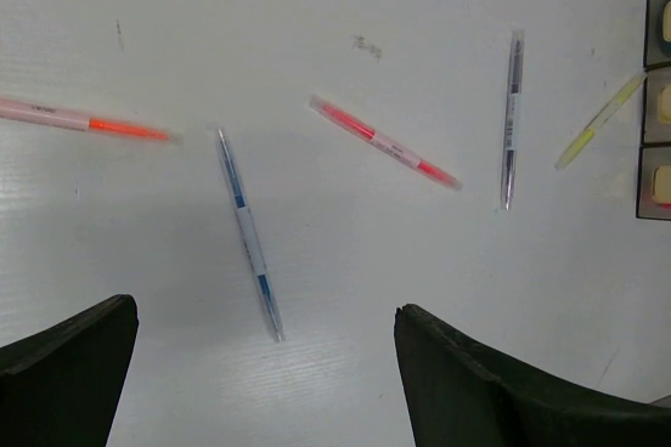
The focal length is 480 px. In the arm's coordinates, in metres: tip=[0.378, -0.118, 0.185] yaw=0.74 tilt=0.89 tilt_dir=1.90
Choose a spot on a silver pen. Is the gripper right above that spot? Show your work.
Silver pen: pixel (518, 37)
Spot straight below the gripper: (155, 261)
Gap right in the picture: about 0.309 m
Gap up in the picture: about 0.186 m
Picture right, in the arm's axes = (cos(yaw), sin(yaw)) = (cos(0.74), sin(0.74)) = (0.738, 0.674)
Picture up, in the arm's axes = (-sin(yaw), cos(yaw)) = (-0.674, 0.738)
Move = gap right * picture right + gap up * picture up = 0.309 * (0.738, 0.674) + 0.186 * (-0.674, 0.738) = (0.103, 0.346) m
Target = tip + move = (0.378, -0.118) + (0.103, 0.346) = (0.481, 0.228) m
Distance to move = sqrt(0.103^2 + 0.346^2) = 0.361 m
Lined up (within 0.02 m)? 0.361 >= 0.02, so no
